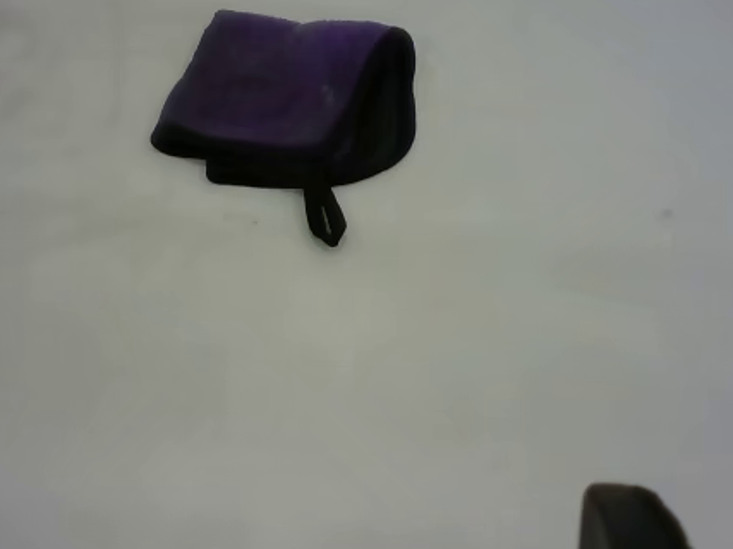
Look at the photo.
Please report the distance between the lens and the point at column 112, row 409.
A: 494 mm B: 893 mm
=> A
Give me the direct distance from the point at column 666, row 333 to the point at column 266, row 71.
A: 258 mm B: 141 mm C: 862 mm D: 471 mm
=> A
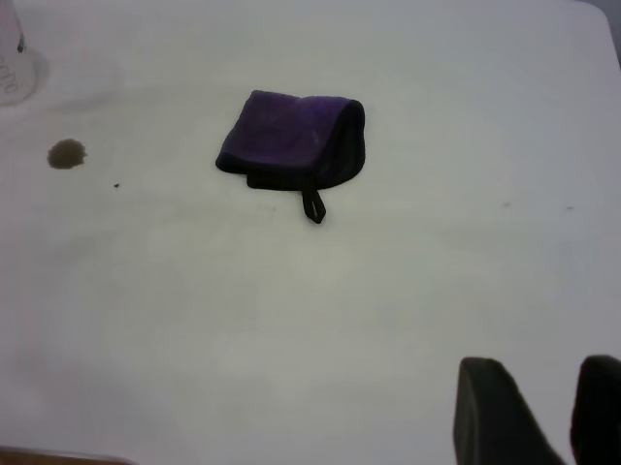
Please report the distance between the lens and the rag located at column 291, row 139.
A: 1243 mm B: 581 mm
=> B
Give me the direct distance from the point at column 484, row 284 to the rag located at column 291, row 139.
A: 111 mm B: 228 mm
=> B
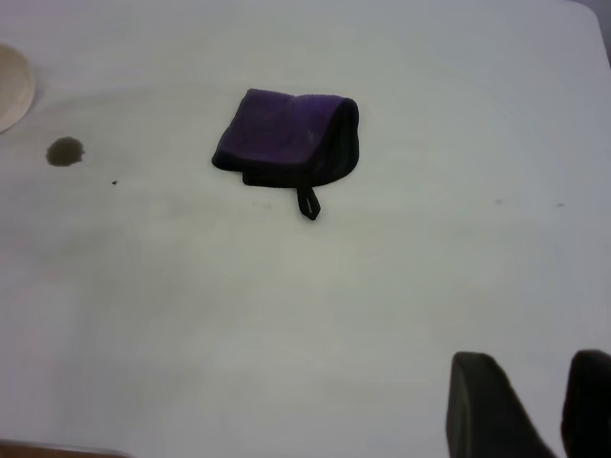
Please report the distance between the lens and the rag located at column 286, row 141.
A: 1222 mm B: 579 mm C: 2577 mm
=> B
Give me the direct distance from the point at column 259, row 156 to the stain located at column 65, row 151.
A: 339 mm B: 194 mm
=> B
